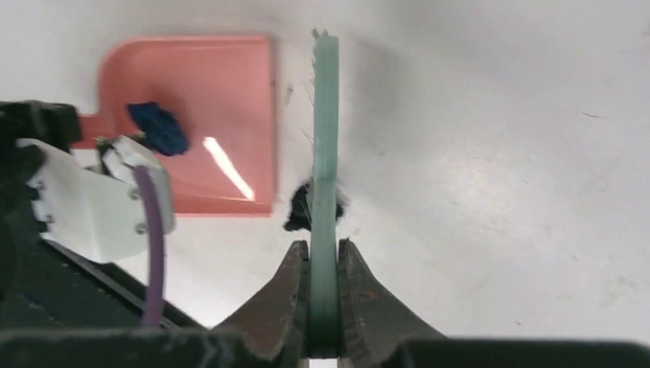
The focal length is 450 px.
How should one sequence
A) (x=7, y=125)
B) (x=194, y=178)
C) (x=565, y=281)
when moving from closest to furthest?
(x=7, y=125)
(x=565, y=281)
(x=194, y=178)

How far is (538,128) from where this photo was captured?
33.7 cm

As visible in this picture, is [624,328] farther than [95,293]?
No

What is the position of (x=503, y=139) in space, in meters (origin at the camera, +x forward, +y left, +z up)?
(0.344, -0.137, 0.034)

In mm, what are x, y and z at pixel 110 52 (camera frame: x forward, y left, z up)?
(391, 185, 113)

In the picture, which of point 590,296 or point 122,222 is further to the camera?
point 590,296

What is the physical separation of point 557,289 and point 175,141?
33.4 centimetres

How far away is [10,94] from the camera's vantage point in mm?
423

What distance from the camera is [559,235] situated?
0.350 metres

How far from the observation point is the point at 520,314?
367 millimetres

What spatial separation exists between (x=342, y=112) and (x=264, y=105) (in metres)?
0.065

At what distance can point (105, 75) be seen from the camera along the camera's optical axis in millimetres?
391

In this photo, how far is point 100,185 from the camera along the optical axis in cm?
22.6

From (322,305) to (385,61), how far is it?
0.282 metres

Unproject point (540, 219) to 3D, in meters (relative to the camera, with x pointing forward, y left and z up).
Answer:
(0.350, -0.169, -0.027)

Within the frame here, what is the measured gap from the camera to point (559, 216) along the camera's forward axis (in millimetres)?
347

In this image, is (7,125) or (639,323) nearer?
(7,125)

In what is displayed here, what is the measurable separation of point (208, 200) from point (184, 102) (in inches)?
3.41

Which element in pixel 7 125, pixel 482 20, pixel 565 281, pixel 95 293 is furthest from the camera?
pixel 95 293

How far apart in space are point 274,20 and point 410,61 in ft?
0.369

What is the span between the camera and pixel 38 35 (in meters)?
0.405

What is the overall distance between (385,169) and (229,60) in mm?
157

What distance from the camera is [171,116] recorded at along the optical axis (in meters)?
0.380
